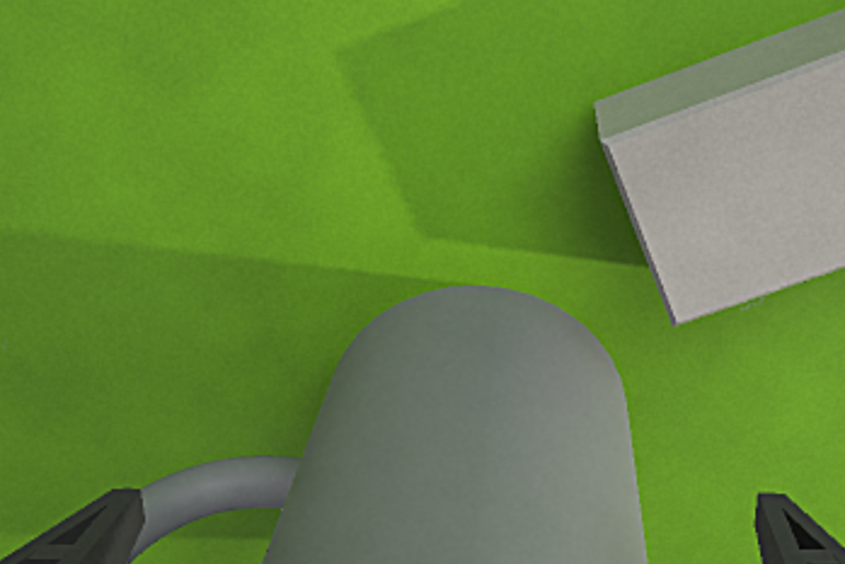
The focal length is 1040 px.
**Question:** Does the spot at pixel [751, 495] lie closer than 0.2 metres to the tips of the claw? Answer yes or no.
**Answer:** Yes.

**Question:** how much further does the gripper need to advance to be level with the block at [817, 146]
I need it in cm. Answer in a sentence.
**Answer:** The approach-axis offset between the TCP and the block at [817, 146] is 5.8 centimetres.

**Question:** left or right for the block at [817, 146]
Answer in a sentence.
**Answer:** With the gripper as reference, the block at [817, 146] sits to the right.

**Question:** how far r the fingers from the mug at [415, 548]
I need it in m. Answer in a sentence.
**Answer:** The mug at [415, 548] is located 0.011 metres from the end effector's fingertips.

